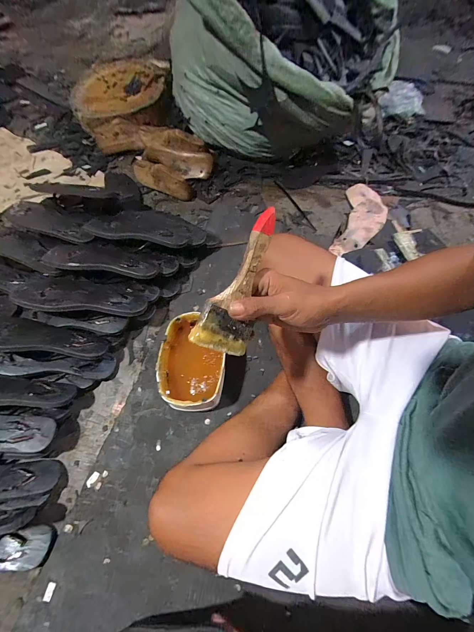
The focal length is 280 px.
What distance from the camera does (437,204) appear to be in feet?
2.74

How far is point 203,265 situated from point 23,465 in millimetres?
572

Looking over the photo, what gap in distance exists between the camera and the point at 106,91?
934mm

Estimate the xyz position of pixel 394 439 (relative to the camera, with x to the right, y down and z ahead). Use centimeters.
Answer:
(22.2, 17.4, 38.8)

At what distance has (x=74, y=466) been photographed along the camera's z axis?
22.03 inches

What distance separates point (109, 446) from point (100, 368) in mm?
164

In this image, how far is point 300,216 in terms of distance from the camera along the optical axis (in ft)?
2.70

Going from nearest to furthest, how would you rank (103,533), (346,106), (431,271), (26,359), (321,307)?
(321,307), (431,271), (103,533), (26,359), (346,106)

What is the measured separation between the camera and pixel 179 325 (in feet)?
1.96

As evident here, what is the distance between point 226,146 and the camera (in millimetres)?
863

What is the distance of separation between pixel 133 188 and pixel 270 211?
2.306 ft

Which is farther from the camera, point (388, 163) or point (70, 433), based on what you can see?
point (388, 163)

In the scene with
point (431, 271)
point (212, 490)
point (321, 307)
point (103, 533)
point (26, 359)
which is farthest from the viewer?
point (26, 359)

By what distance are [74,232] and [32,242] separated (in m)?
0.10

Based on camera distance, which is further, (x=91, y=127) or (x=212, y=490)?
(x=91, y=127)

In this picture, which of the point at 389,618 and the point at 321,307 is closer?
the point at 321,307

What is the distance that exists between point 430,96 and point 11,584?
2032 millimetres

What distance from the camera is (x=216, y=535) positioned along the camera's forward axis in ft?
1.28

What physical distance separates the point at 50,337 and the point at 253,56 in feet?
2.41

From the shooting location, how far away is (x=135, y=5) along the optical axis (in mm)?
1280

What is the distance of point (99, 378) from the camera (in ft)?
2.01

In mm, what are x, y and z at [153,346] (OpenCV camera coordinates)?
(-202, 74, 666)

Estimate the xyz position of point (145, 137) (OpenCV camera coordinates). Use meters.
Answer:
(-0.283, -0.550, 0.850)
